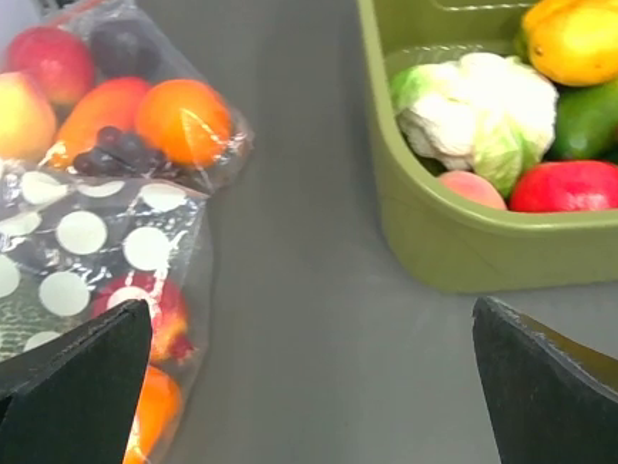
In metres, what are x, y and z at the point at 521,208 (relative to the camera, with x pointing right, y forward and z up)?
(0.145, 0.378, 0.016)

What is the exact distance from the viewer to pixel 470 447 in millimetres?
385

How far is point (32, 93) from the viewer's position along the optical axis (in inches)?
16.98

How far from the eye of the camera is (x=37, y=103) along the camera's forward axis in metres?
0.43

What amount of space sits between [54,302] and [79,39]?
0.865ft

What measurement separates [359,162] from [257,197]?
0.310 ft

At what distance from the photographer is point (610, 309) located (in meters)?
0.43

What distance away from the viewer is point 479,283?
40.0 centimetres

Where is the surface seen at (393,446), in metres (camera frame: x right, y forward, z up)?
(0.059, 0.386, -0.150)

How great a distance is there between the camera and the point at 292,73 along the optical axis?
1.751ft

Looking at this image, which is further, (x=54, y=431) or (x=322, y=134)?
(x=322, y=134)

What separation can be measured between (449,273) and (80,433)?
0.32 meters

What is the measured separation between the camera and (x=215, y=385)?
406 mm

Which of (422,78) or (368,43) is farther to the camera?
(422,78)

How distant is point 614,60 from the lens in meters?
0.39

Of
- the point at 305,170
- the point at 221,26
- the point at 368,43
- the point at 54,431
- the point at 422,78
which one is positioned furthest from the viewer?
the point at 221,26

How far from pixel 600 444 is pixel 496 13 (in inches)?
18.90

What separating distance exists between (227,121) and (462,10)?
0.23 meters

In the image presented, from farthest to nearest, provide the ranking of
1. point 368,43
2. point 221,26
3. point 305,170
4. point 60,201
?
point 221,26
point 305,170
point 60,201
point 368,43

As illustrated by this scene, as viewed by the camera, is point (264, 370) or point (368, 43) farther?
point (264, 370)

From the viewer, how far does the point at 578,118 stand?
411 millimetres

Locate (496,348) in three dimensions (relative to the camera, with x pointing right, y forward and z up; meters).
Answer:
(0.044, 0.130, -0.027)

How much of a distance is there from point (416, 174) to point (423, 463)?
8.38 inches
